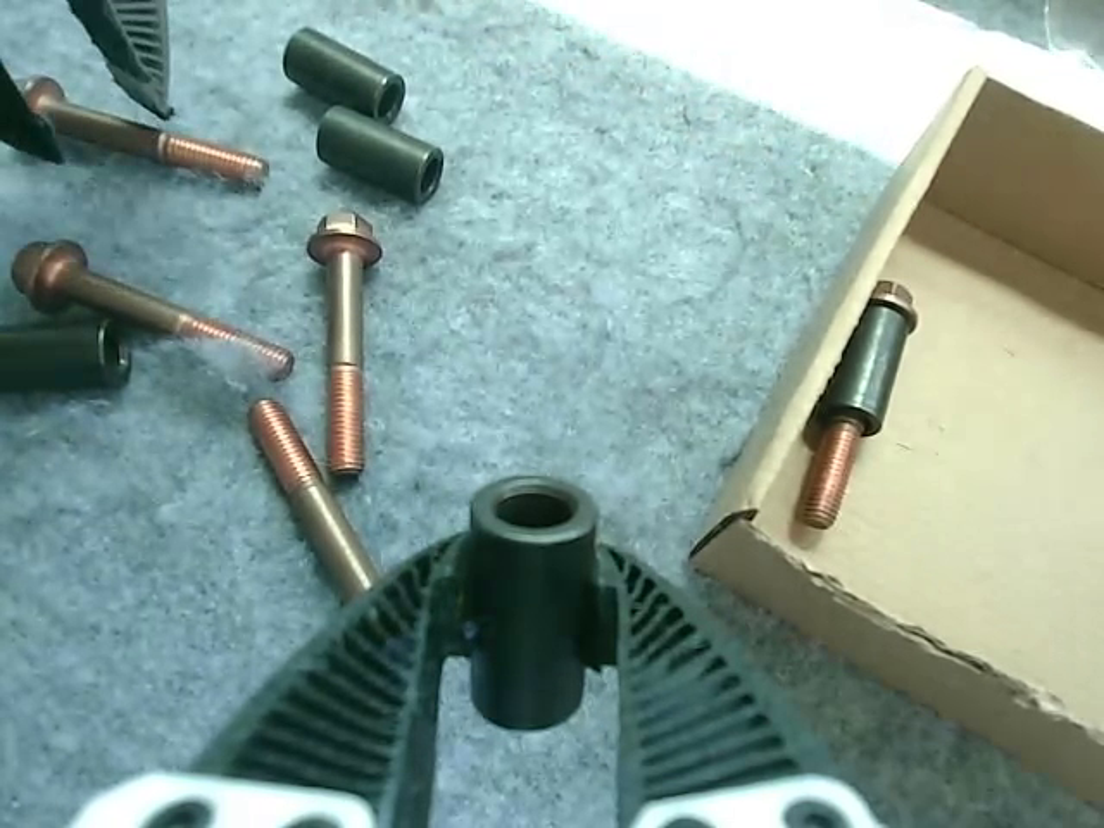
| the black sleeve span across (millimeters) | 20 |
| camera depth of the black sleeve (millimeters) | 111 |
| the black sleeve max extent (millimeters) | 38 |
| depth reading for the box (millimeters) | 213 |
